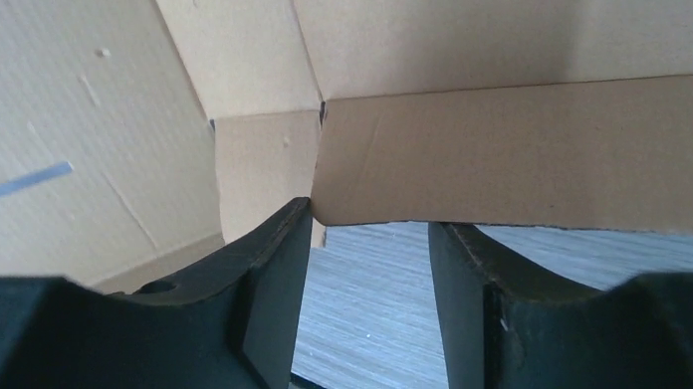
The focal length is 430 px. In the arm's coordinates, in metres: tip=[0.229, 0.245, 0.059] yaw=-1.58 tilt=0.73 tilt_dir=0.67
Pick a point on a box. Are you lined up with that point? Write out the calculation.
Box: pixel (547, 61)
Spot straight below the gripper: (367, 208)
Error right in the image ≈ 0.048 m
Error up in the image ≈ 0.049 m
Image right, in the arm's axes = (cos(yaw), sin(yaw)) = (cos(-1.58), sin(-1.58)) = (-0.009, -1.000)
Image up, in the arm's axes = (-sin(yaw), cos(yaw)) = (1.000, -0.009)
Move = error right × image right + error up × image up = 0.048 × (-0.009, -1.000) + 0.049 × (1.000, -0.009) = (0.049, -0.048) m
New position = tip + move = (0.229, 0.245) + (0.049, -0.048) = (0.278, 0.197) m
Length of the move = √(0.049² + (-0.048)²) = 0.069 m
Lined up (within 0.02 m)? 0.069 ≥ 0.02, so no
